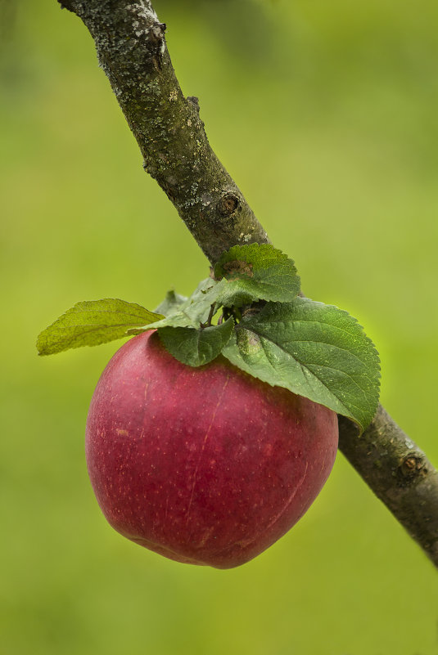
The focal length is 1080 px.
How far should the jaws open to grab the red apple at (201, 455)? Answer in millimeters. 74
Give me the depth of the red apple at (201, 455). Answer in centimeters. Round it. 33
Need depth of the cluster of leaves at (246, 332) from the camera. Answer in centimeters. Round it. 34
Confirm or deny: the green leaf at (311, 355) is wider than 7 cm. No.
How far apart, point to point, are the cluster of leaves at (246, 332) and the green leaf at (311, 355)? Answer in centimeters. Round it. 2
